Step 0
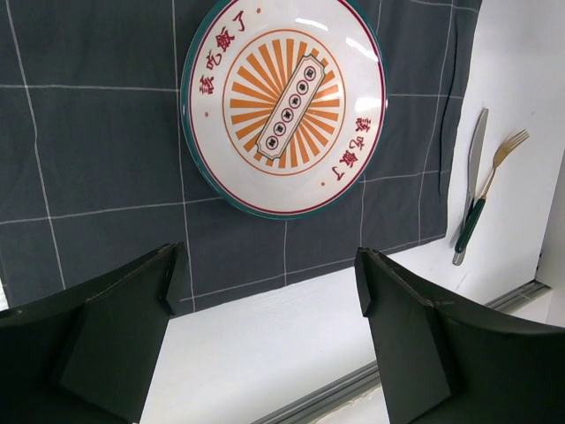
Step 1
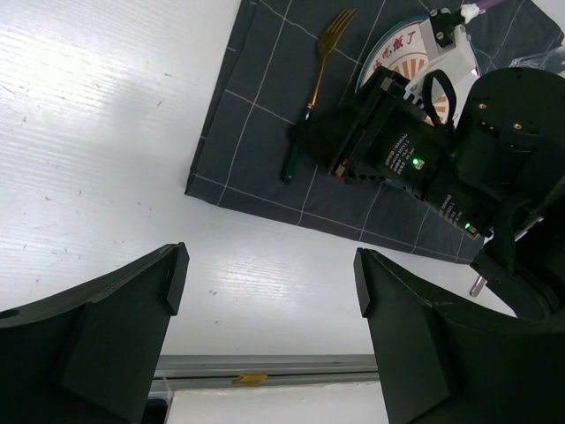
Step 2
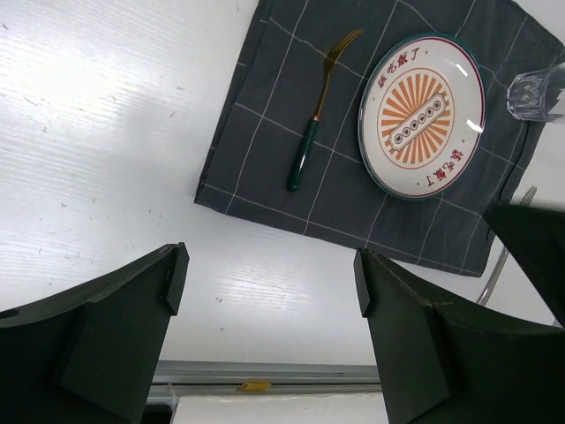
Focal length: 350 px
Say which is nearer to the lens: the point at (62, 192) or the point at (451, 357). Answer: the point at (451, 357)
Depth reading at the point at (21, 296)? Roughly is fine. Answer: 329 mm
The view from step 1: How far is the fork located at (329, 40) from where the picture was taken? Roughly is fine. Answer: 362 mm
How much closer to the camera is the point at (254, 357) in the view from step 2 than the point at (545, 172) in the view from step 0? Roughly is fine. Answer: 111 mm
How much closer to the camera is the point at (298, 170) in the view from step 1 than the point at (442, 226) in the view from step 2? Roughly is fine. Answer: 113 mm
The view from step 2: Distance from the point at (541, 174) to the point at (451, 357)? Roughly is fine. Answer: 643 mm
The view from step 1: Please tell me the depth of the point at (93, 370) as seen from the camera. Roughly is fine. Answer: 84 mm
